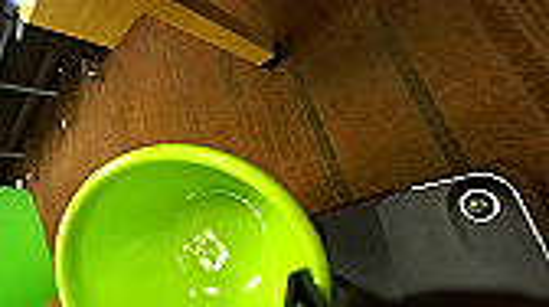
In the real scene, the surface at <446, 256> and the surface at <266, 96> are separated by 85.1 centimeters, point to point.
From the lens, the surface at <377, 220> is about 64.4 centimeters away.
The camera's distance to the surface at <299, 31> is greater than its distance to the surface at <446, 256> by 57.8 centimeters.
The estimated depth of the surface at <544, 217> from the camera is 46.4 centimeters.
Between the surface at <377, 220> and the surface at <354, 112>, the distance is 40.8 centimeters.
